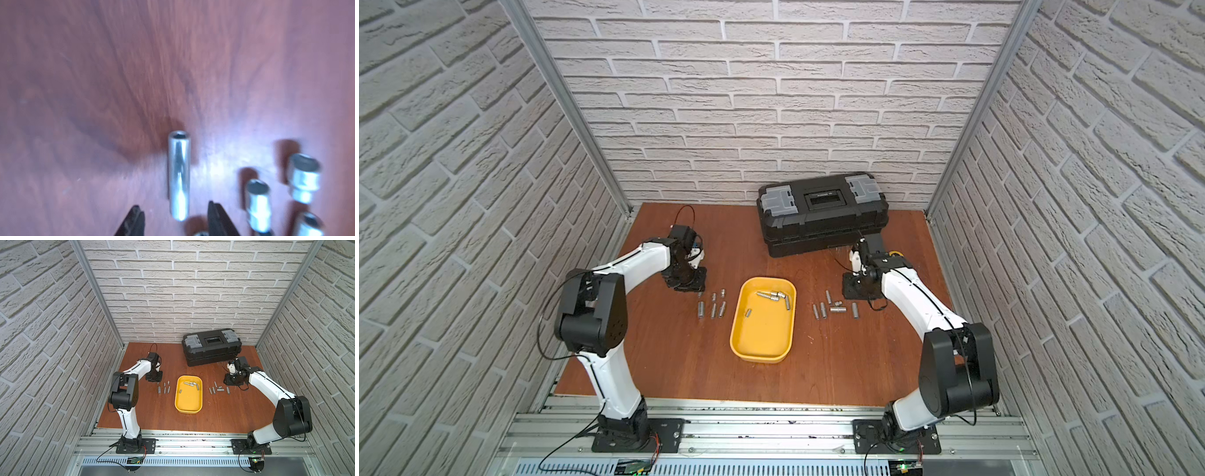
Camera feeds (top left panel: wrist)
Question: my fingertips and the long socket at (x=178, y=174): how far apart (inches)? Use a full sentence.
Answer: The gap between the jaw tips and the long socket at (x=178, y=174) is about 0.6 inches.

